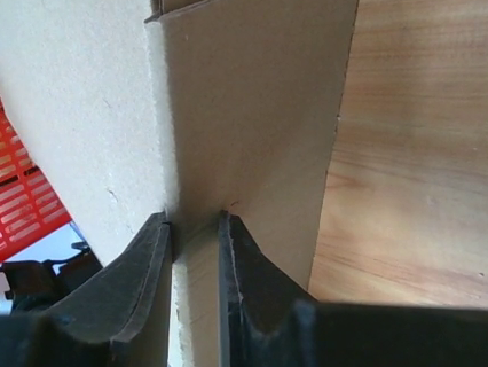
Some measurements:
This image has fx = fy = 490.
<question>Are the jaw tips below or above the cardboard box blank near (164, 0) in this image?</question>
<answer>Below</answer>
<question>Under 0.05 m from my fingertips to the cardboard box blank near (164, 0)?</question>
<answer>No</answer>
